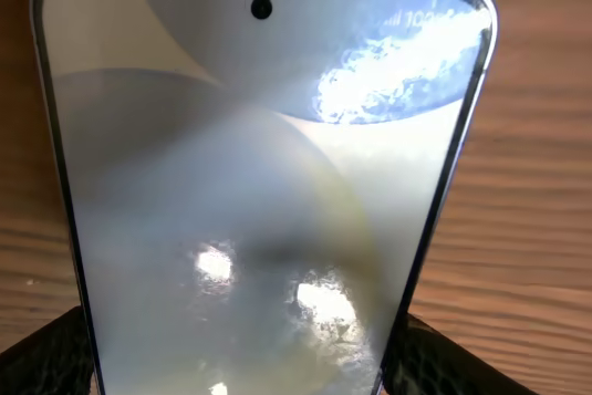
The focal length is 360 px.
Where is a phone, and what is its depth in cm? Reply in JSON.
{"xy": [259, 117], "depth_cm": 6.6}
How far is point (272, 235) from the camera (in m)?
0.07
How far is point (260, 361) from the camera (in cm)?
8.9
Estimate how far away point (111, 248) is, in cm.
7.7
